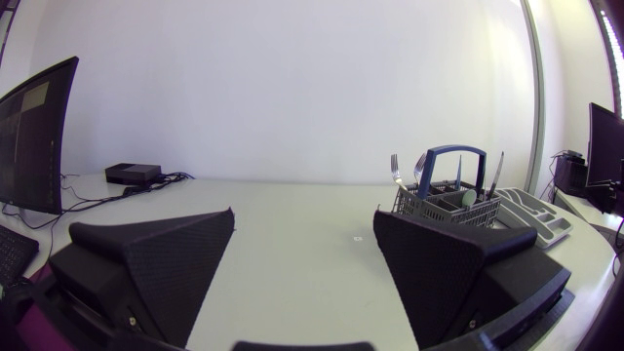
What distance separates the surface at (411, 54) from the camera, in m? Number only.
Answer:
0.73
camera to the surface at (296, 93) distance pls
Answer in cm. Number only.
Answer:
75
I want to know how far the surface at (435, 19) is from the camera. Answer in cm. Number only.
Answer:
69
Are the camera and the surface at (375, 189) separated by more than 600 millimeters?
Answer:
Yes.
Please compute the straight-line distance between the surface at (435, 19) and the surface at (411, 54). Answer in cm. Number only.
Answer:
24
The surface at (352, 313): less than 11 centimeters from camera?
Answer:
No.
